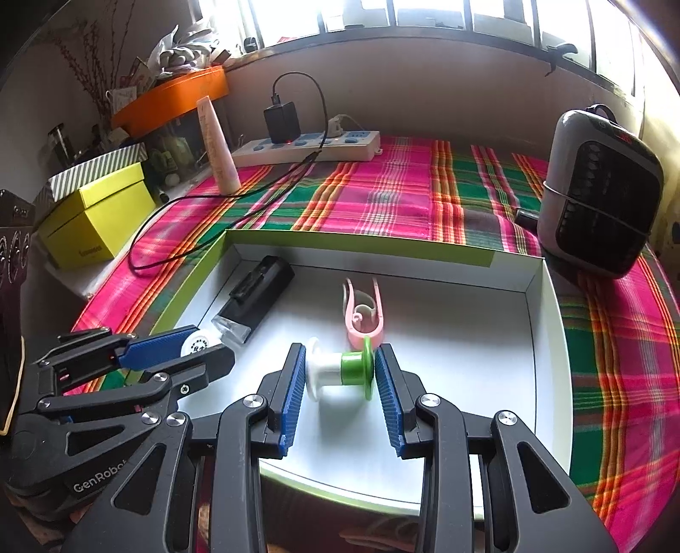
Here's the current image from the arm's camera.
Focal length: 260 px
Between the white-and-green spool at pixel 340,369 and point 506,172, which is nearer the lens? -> The white-and-green spool at pixel 340,369.
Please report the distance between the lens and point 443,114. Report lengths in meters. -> 0.376 m.
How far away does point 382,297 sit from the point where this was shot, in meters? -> 0.173 m.
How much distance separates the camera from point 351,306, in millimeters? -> 150 mm.
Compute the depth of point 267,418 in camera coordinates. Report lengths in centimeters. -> 7.4 cm.
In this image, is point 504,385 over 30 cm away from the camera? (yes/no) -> No.
